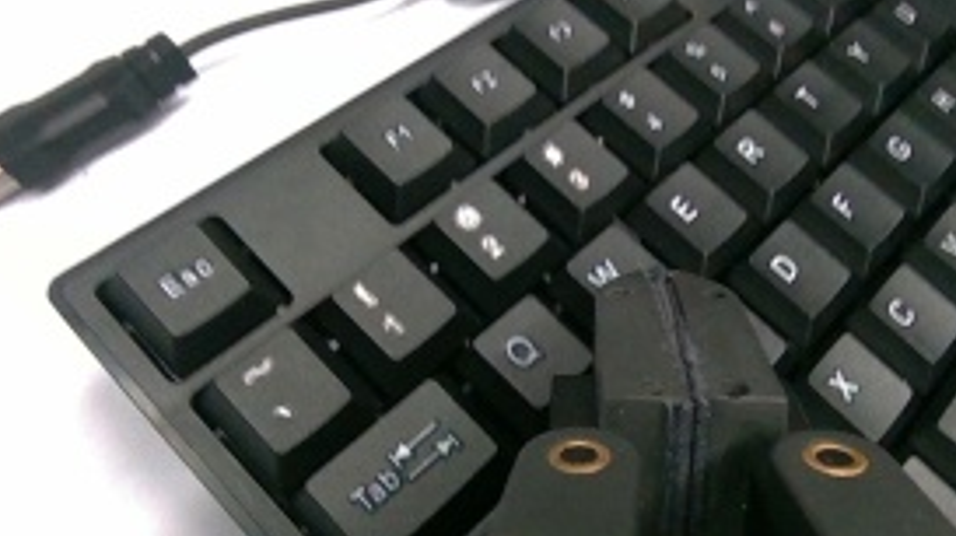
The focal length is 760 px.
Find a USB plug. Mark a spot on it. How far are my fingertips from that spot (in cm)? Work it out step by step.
Where the fingertips would meet: pixel (656, 338), depth ≈ 11.4 cm
USB plug: pixel (47, 134), depth ≈ 12.7 cm
Ahead = object depth - fingertip depth = 12.7 - 11.4 = 1.3 cm
Right of the fingertips ≈ -10.1 cm
Down from the fingertips ≈ -3.3 cm
Total distance = √(ahead² + right² + down²) = √(1.3² + (-10.1)² + (-3.3)²) = 10.7 cm
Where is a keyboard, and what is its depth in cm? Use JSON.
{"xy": [887, 96], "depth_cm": 15.2}
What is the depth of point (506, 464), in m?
0.105
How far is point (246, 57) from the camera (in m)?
0.152
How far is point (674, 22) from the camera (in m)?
0.151
